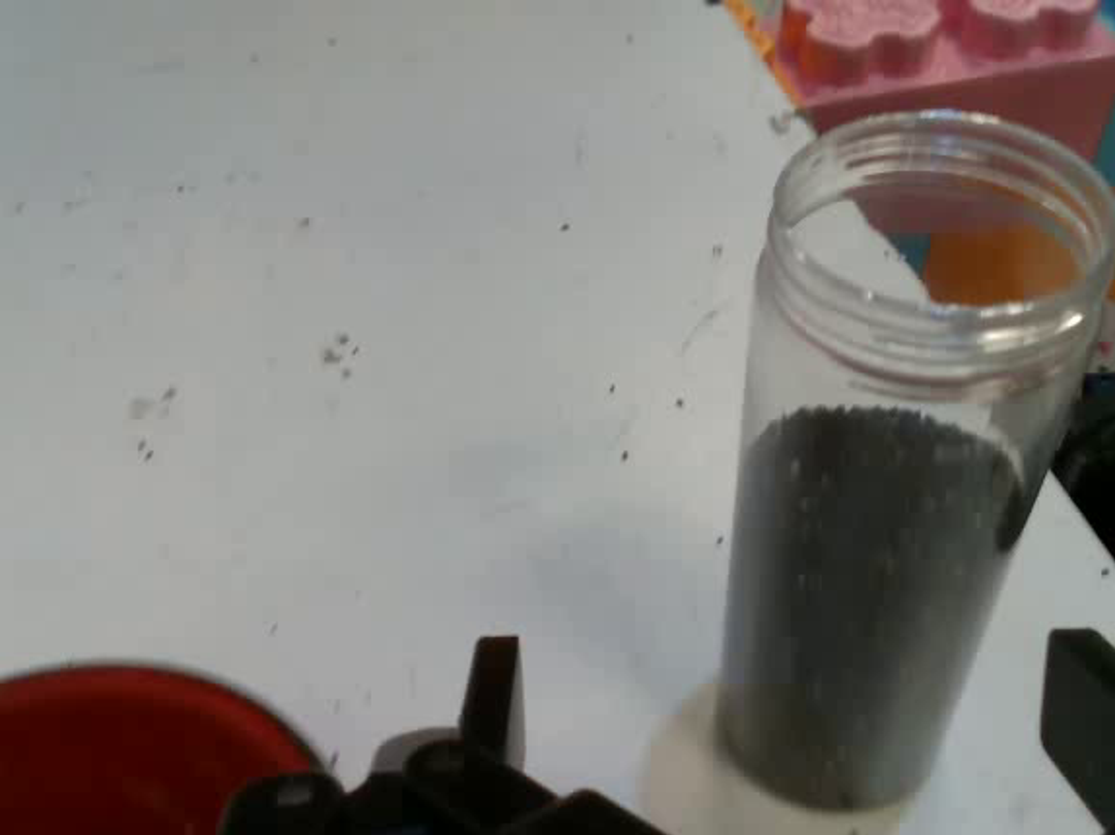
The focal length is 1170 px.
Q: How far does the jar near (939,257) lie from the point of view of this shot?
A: The camera is 23.1 cm from the jar near (939,257).
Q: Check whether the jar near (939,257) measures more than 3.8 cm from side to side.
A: yes
